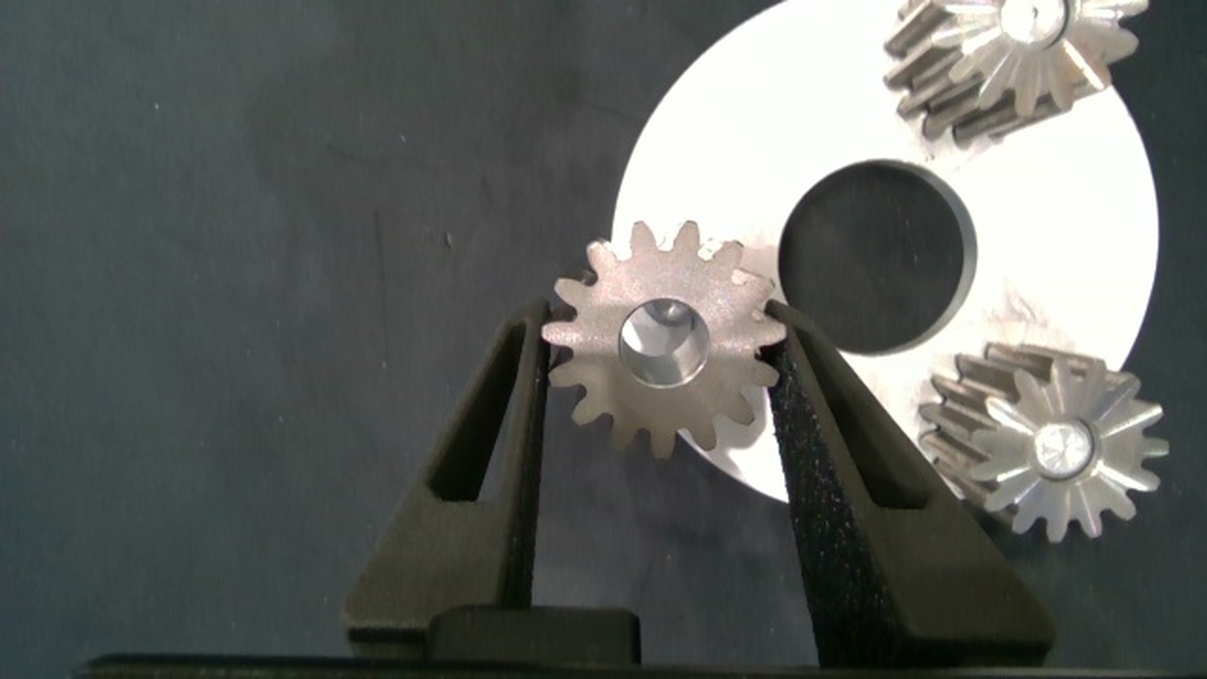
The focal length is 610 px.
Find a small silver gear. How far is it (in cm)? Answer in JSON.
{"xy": [664, 400], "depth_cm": 10.7}
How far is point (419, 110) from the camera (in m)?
0.171
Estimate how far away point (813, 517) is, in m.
0.092
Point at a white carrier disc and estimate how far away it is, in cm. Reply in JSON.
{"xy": [1094, 246], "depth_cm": 16.0}
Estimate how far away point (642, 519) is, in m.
0.181
